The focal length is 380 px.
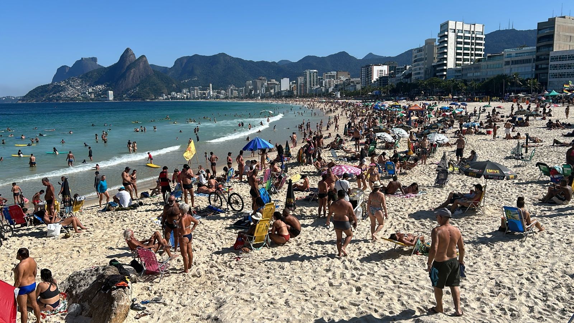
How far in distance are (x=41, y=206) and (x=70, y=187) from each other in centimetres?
670

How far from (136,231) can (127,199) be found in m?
2.30

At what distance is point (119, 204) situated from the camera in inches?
420

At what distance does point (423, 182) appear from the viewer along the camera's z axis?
12.2m

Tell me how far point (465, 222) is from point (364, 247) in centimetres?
259

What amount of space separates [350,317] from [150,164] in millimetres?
17767

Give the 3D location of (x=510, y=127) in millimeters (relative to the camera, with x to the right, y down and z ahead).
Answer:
(12375, -1896, 20891)

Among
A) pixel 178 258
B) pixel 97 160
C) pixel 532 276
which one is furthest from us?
pixel 97 160

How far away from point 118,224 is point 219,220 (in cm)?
249

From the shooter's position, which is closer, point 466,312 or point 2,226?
point 466,312

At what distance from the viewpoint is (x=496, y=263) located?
5.94 m

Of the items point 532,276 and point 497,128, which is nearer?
point 532,276

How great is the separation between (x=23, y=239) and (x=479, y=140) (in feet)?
68.3

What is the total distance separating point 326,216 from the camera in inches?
352

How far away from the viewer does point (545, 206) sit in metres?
8.66

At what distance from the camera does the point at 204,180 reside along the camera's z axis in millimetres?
12695

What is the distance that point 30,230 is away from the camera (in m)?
8.93

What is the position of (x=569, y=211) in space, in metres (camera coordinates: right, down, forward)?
(6.09, 1.08, 8.13)

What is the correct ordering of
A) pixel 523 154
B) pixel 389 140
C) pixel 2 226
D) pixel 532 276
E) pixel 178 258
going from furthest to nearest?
pixel 389 140 → pixel 523 154 → pixel 2 226 → pixel 178 258 → pixel 532 276

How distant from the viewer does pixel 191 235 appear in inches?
246

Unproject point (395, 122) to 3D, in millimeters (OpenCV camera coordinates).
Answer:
(9310, -3381, 32500)

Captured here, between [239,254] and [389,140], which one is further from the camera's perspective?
[389,140]

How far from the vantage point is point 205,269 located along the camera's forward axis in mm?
6512
